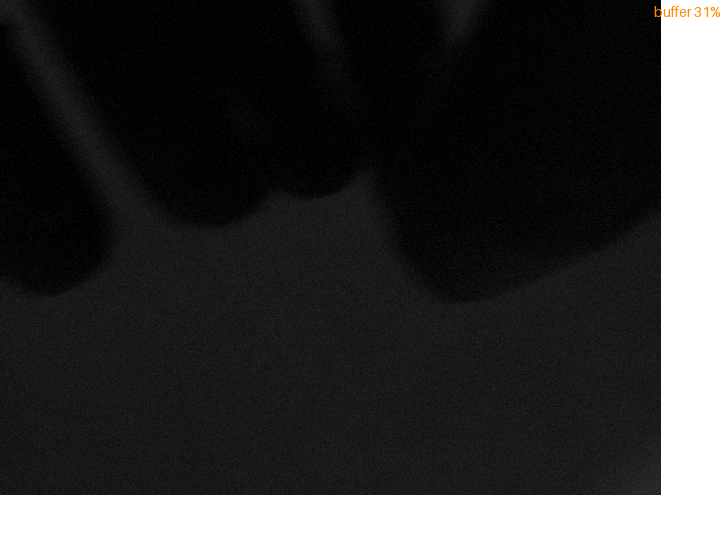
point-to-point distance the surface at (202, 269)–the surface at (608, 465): 43.9cm.
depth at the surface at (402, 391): 75.3cm.
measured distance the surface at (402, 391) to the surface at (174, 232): 23.0cm.
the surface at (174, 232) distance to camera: 68.1cm.
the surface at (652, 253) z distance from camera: 98.4cm.
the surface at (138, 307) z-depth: 64.8cm.
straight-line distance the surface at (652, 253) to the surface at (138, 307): 58.7cm.
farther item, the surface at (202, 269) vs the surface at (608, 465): The surface at (608, 465).
